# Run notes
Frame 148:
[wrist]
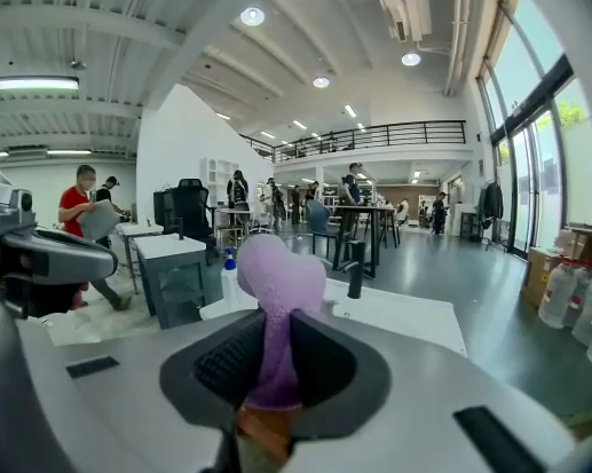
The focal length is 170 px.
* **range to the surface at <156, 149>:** 2.32 meters
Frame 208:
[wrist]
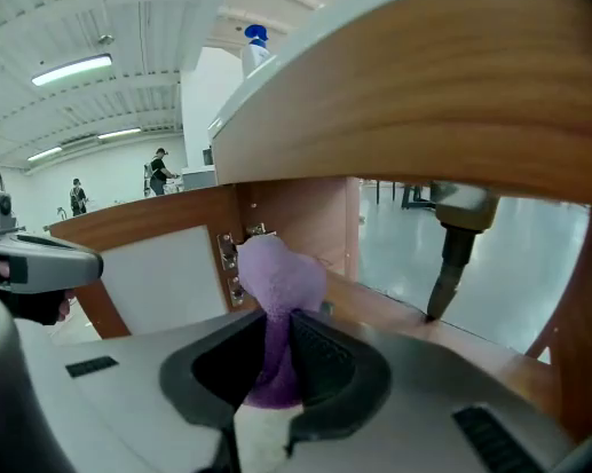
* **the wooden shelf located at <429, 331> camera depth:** 0.24 meters
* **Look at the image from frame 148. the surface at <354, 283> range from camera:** 0.51 meters
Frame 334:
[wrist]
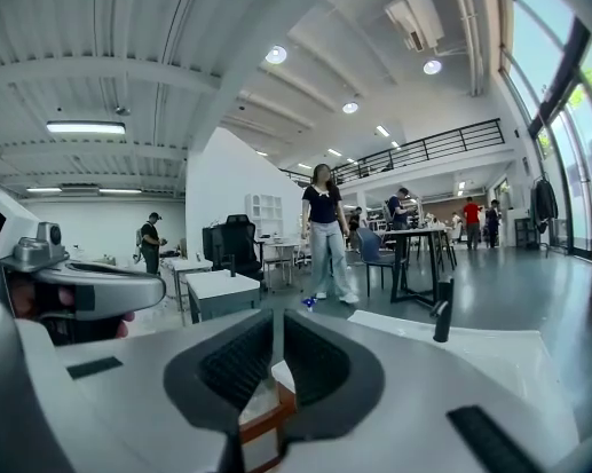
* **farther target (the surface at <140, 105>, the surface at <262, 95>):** The surface at <262, 95>
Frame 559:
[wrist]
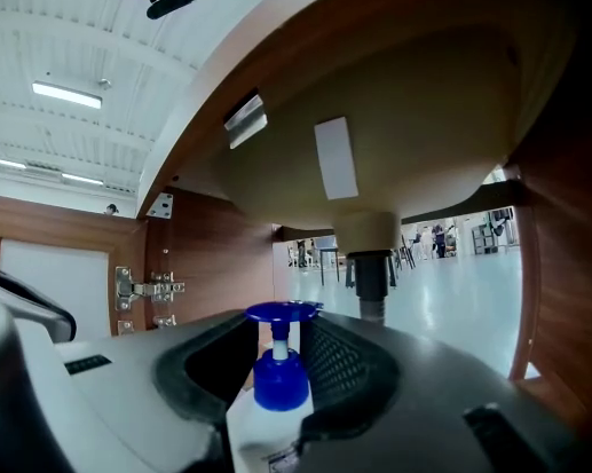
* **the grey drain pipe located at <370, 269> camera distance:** 0.18 meters
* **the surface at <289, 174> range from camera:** 0.15 meters
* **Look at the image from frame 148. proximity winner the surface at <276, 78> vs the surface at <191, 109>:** The surface at <191, 109>
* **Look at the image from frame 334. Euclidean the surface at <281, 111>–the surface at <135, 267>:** 7.80 meters
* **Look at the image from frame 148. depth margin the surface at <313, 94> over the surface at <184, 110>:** 3.06 meters
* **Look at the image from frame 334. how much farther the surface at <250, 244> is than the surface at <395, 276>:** 0.85 meters
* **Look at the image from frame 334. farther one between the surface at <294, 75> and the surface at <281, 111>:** The surface at <281, 111>
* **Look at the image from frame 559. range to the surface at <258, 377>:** 0.09 meters
